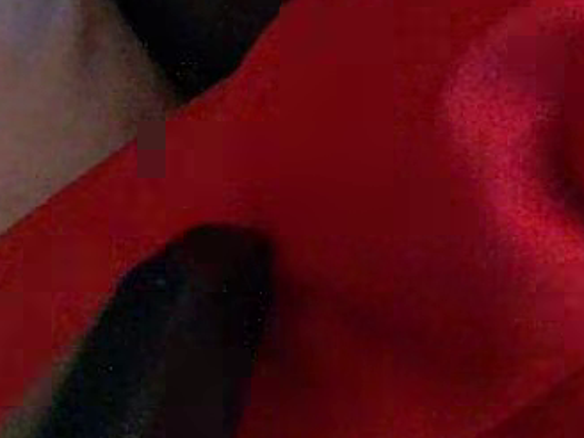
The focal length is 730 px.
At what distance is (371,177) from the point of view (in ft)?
0.277

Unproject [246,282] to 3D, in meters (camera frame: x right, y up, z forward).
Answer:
(-0.005, -0.008, 0.088)

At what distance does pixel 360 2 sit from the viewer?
0.297 ft

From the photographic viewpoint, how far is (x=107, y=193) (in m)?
0.133

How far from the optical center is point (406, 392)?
0.275 ft

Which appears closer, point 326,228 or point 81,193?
point 326,228

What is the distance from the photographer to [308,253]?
0.094 m

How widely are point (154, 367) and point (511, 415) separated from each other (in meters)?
0.041

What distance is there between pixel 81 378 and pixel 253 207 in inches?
1.70

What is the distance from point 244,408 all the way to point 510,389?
4.1 centimetres

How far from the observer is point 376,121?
0.083 meters

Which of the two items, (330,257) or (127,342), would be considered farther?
(330,257)

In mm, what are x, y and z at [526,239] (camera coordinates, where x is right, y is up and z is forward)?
(25, -2, 73)

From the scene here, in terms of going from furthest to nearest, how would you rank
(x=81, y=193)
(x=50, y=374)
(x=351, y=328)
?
(x=81, y=193)
(x=351, y=328)
(x=50, y=374)

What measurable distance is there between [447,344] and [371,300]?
11 mm

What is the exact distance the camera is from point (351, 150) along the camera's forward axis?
0.286 feet

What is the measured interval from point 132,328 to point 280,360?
3.3cm

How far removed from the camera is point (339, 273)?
0.090 m

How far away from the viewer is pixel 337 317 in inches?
3.59

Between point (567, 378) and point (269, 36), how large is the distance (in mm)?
65

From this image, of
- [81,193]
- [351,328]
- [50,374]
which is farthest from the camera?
[81,193]

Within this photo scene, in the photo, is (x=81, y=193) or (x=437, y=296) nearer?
(x=437, y=296)

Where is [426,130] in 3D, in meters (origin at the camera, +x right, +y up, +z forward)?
(0.015, 0.010, 0.077)
